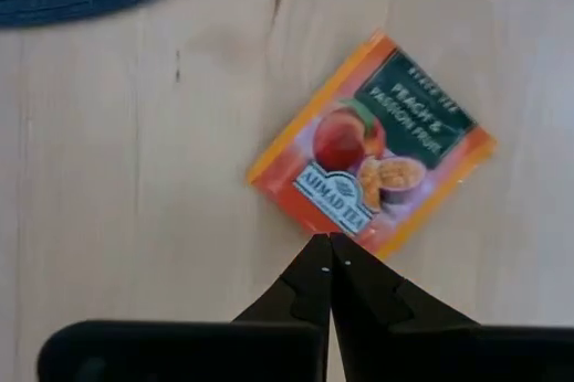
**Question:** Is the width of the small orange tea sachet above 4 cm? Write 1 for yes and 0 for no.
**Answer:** 1

